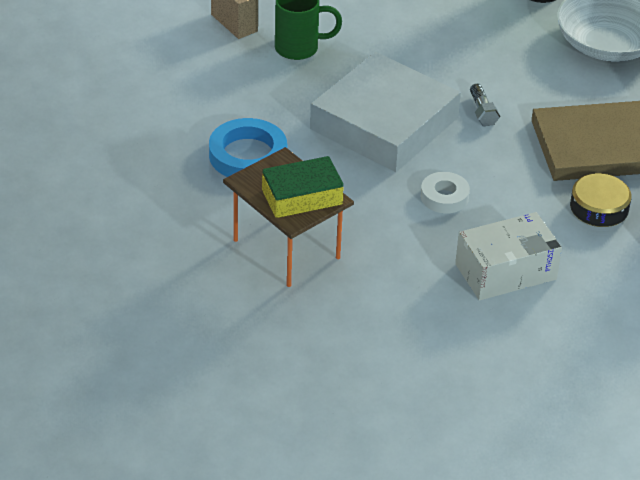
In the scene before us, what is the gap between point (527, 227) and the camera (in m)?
2.63

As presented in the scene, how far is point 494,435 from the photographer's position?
2.43 metres

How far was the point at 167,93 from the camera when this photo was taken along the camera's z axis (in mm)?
2924

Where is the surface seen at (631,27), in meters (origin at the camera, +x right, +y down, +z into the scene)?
(0.502, -0.342, 3.072)

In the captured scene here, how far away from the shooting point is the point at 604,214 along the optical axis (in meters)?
2.71

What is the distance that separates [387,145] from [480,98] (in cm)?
20.2

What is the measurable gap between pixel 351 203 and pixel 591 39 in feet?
2.18

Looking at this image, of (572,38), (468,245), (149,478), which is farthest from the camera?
(572,38)

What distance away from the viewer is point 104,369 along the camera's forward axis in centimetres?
249.8

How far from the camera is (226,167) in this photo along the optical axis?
2774 mm

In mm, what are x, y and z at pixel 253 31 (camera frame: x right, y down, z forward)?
(-106, -332, 3039)

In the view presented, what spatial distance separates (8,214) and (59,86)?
0.30m

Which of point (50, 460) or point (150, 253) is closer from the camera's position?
point (50, 460)

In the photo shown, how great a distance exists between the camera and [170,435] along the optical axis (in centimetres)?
241.8

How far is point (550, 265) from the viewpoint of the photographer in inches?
103.19

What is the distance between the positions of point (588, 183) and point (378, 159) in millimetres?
310

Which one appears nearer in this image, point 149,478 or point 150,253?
point 149,478
